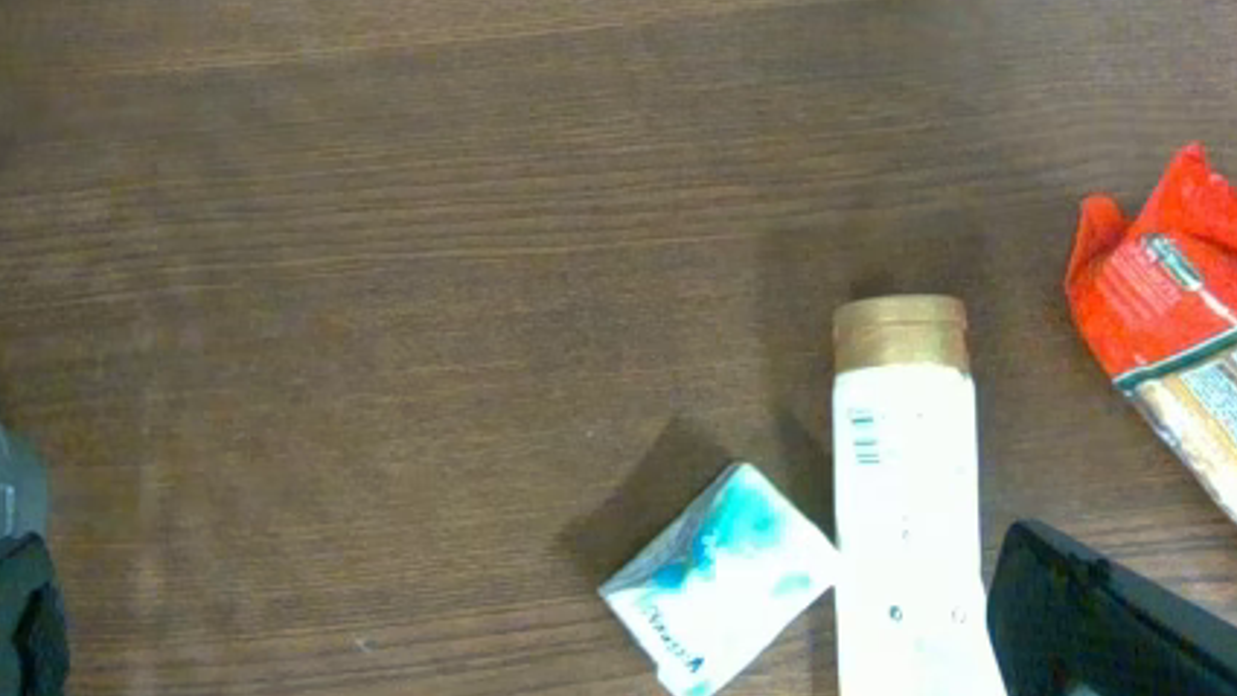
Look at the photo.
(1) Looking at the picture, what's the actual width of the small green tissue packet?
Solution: 52 mm
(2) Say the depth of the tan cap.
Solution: 353 mm
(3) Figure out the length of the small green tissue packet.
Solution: 73 mm
